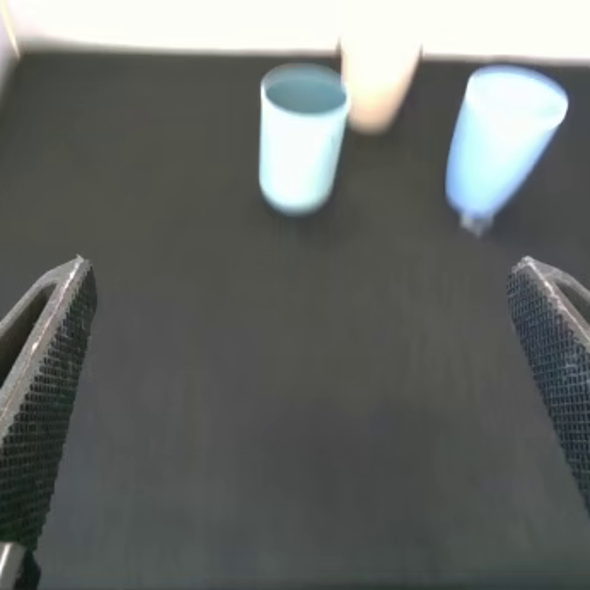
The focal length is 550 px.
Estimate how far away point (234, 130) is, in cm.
57.9
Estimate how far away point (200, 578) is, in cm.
30.3
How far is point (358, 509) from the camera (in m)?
0.33
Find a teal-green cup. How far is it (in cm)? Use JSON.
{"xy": [302, 138], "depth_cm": 43.6}
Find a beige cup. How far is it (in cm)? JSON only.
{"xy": [381, 82], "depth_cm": 53.2}
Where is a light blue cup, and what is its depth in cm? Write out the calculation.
Pixel: (500, 138)
Edge pixels: (456, 124), (531, 167)
Size in the image = √((531 - 456)² + (167 - 124)²) = 86 px
Real size ≈ 6.9 cm
Depth = focal length × real size / size in the image = 550 × 6.9 / 86 = 44.1 cm
